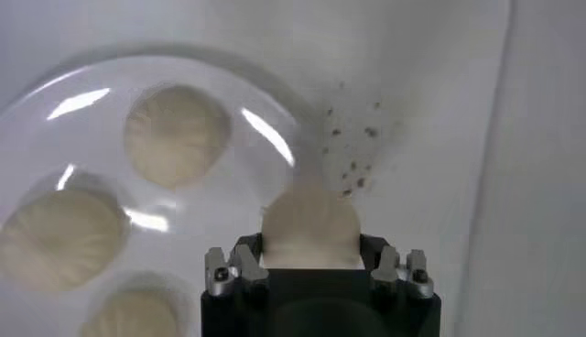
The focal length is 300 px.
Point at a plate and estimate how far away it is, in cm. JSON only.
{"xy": [61, 125], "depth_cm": 27.4}
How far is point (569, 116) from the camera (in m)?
0.350
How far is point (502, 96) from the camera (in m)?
0.353
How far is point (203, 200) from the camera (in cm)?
31.6
